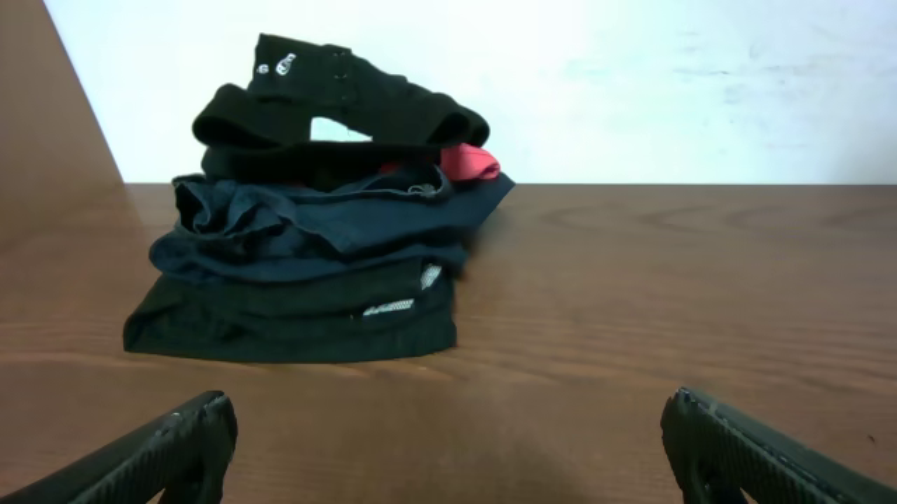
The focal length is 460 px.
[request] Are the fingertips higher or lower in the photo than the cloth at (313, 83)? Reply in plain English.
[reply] The fingertips are lower in the photo.
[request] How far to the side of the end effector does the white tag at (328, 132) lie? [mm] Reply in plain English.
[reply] The left/right gap between the gripper fingers and the white tag at (328, 132) measures 95 millimeters left.
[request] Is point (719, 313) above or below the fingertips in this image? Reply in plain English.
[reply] Point (719, 313) appears above the fingertips in the image.
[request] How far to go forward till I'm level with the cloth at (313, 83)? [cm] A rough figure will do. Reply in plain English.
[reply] Looking down the gripper's axis, the fingertips are behind the cloth at (313, 83) by 37 centimeters.
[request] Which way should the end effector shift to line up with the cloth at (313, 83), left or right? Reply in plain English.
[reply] To line up with the cloth at (313, 83), the gripper must shift left.
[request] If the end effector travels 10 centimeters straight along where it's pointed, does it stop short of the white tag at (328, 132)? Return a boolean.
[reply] True
